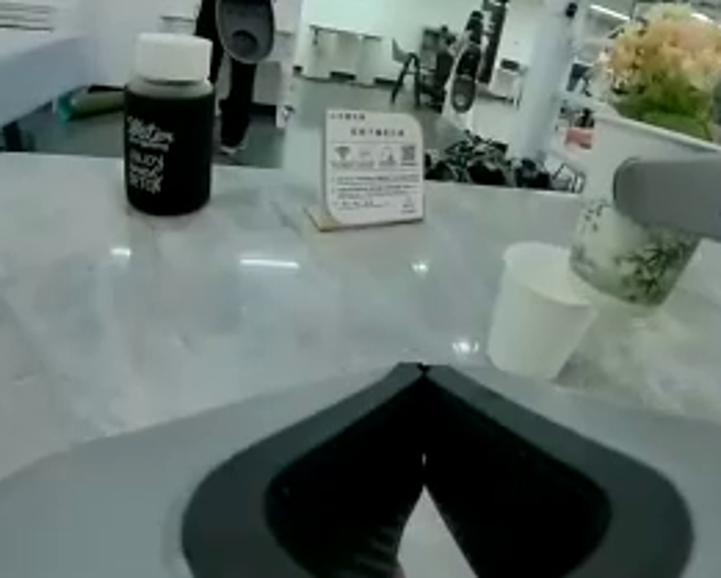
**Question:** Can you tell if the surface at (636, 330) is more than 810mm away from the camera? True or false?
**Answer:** false

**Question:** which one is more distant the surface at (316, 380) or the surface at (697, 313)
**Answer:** surface at (697, 313)

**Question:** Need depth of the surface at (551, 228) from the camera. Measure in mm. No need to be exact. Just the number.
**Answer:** 489

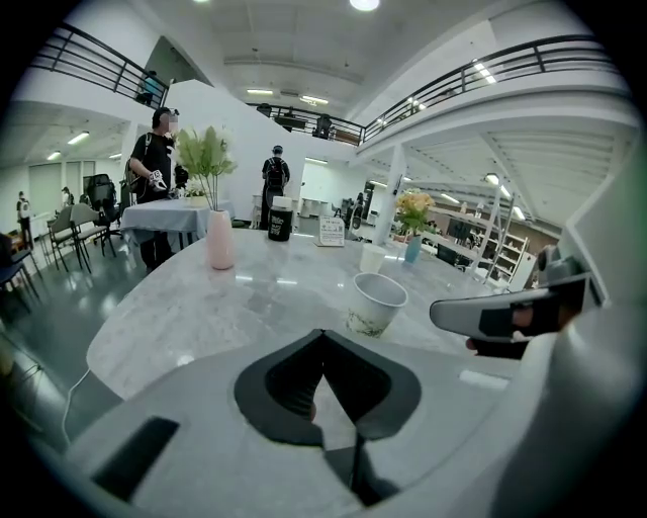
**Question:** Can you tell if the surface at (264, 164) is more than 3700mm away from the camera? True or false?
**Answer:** false

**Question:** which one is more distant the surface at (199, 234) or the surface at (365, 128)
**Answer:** surface at (365, 128)

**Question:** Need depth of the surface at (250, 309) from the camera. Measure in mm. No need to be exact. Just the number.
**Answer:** 225

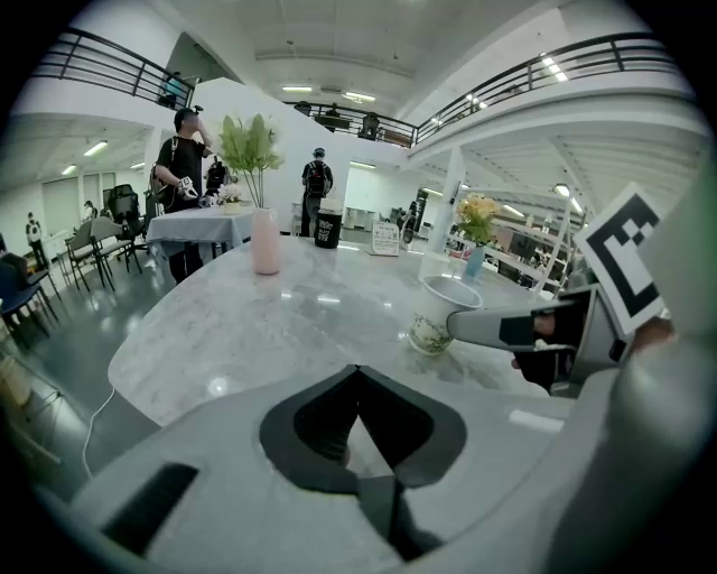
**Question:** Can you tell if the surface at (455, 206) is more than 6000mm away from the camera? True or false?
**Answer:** false

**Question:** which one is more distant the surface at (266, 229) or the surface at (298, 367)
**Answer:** surface at (266, 229)

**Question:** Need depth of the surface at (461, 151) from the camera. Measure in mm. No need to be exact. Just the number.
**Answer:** 2330

